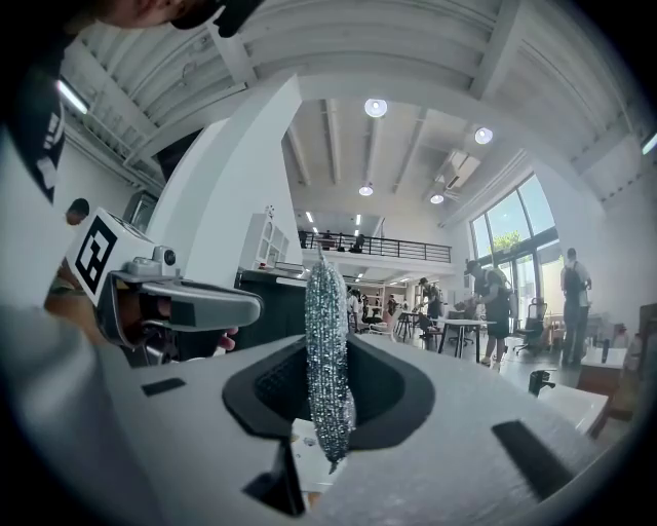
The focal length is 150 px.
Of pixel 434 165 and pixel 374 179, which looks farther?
pixel 374 179

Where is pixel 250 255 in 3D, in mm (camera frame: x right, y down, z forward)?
(-1019, -42, 1851)

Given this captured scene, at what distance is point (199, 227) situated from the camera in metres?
0.388

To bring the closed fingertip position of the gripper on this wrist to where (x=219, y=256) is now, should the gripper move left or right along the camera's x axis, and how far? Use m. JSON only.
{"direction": "left", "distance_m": 0.397}

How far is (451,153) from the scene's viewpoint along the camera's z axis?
3.146 metres

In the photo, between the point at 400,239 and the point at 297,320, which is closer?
the point at 297,320

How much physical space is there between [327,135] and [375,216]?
3.485 meters

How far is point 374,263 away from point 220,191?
223.69 inches

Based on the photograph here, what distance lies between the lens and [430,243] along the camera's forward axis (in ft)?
17.877

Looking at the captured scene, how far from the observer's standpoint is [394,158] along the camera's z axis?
453.0 cm

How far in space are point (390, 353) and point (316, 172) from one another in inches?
277.56

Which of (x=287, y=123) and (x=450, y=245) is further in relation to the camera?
(x=450, y=245)

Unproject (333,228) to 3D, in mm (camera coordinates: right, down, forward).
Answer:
(118, -1284, 6509)

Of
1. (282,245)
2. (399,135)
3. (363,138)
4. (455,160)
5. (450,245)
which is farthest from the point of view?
(450,245)

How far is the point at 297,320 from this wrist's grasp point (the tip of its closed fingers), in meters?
0.578

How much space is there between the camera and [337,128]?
13.450ft

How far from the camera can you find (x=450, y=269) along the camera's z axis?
5.030m

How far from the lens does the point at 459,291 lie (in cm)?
446.9

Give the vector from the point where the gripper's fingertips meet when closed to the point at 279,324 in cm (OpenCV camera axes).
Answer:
(-21.0, 22.8, 50.8)

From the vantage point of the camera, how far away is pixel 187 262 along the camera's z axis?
1.176 feet

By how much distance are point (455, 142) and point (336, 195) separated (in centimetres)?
458.9

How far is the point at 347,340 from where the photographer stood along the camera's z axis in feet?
0.308

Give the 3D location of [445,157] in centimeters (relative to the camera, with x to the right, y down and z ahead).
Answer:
(359.0, -316.1, 365.3)

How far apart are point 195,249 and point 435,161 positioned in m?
6.072

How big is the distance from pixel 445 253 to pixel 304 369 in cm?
692.8

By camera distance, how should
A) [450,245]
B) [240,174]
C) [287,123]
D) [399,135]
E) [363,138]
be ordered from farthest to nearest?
1. [450,245]
2. [363,138]
3. [399,135]
4. [287,123]
5. [240,174]

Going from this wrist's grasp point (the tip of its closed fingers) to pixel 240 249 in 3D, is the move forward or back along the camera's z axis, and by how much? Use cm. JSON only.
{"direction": "forward", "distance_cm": 50.5}
